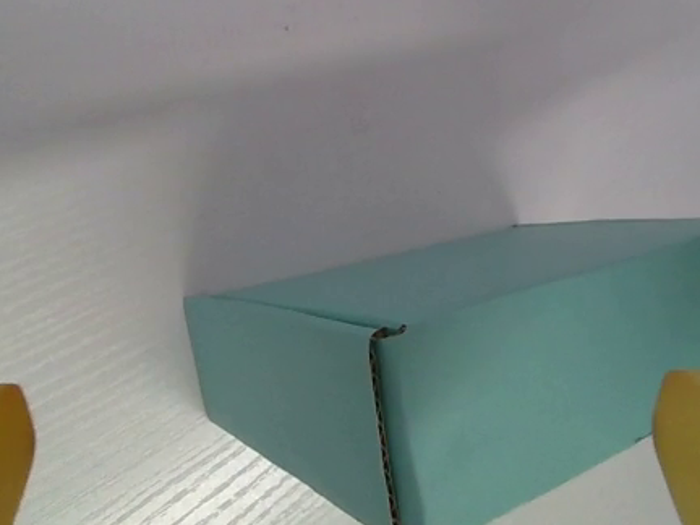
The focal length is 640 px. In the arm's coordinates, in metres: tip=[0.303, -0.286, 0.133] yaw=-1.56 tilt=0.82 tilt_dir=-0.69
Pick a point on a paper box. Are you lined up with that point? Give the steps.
Paper box: at (438, 384)
Going straight down, the gripper lands at: (111, 336)
Gap right in the picture ≈ 0.032 m
Gap up in the picture ≈ 0.000 m
Picture right, in the arm's axes = (cos(yaw), sin(yaw)) = (cos(-1.56), sin(-1.56)) = (0.011, -1.000)
Picture up, in the arm's axes = (-sin(yaw), cos(yaw)) = (1.000, 0.011)
Move = gap right · picture right + gap up · picture up = 0.032 · (0.011, -1.000) + 0.000 · (1.000, 0.011) = (0.000, -0.032) m
New position = tip + move = (0.303, -0.286) + (0.000, -0.032) = (0.303, -0.318) m
Length of the move = √(0.000² + (-0.032)²) = 0.032 m
Lined up (within 0.02 m)? 0.032 ≥ 0.02, so no
